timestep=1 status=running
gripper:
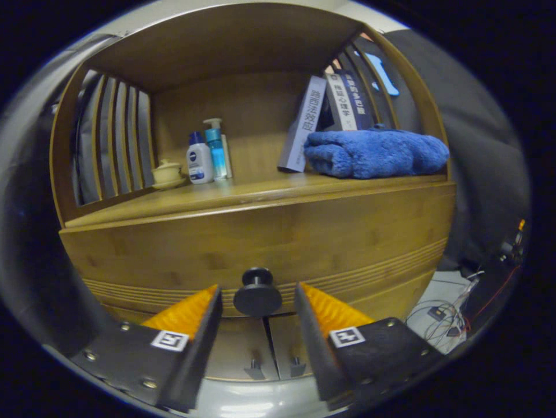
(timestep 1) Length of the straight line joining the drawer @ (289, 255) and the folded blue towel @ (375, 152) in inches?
Roughly 6.0 inches.

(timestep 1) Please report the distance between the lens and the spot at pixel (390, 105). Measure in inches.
It's about 10.1 inches away.

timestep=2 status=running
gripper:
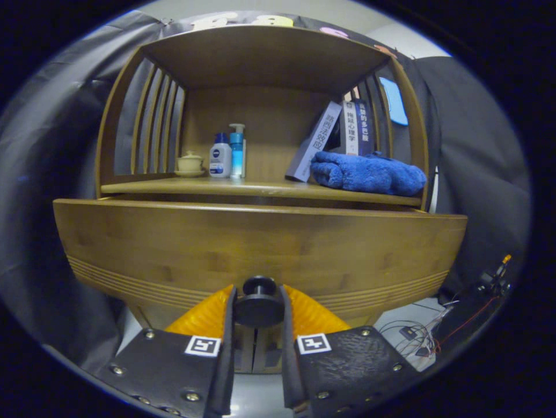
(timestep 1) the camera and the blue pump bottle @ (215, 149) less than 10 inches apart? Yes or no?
No.

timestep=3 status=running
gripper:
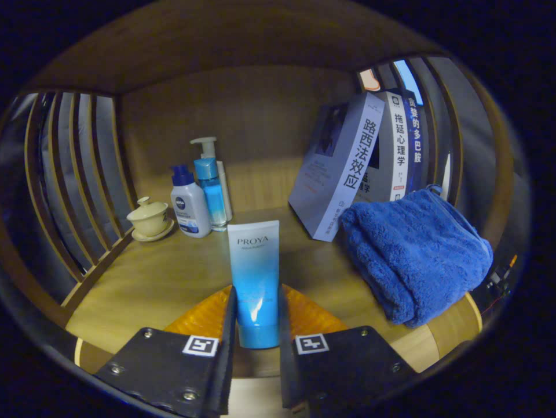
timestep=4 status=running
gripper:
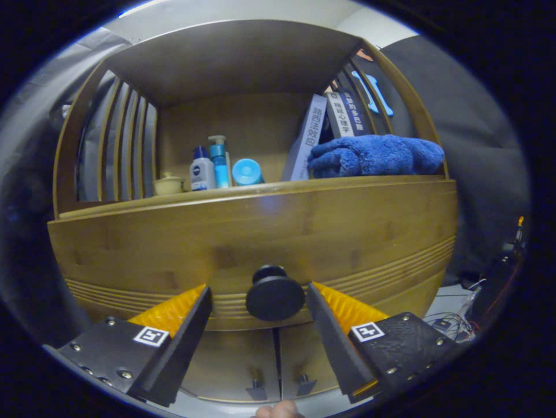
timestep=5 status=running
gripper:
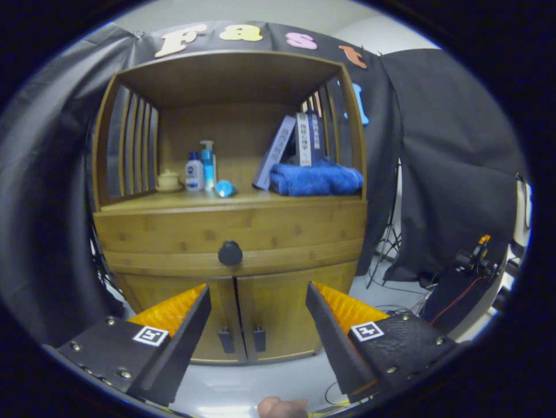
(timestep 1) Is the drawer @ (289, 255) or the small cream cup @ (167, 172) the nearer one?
The drawer is closest.

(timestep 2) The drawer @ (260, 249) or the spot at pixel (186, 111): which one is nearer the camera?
the drawer @ (260, 249)

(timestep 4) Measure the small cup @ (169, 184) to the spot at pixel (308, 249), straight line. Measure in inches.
Around 14.5 inches, point to point.

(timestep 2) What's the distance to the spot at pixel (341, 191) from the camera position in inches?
About 9.6 inches from the camera.

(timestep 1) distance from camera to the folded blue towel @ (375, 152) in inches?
About 6.9 inches from the camera.

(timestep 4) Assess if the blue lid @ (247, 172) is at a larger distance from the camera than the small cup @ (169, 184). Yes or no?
No.

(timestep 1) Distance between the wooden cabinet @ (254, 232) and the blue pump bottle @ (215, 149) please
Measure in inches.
Just about 13.7 inches.

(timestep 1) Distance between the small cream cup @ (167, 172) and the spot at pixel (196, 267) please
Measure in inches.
Estimated: 13.2 inches.

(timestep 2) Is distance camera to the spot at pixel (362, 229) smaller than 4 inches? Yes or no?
No.

